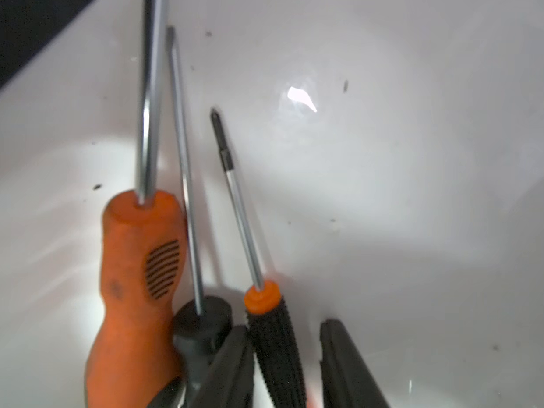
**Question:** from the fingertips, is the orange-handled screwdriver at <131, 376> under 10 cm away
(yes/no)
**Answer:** Yes

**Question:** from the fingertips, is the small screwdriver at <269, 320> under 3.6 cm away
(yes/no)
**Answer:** Yes

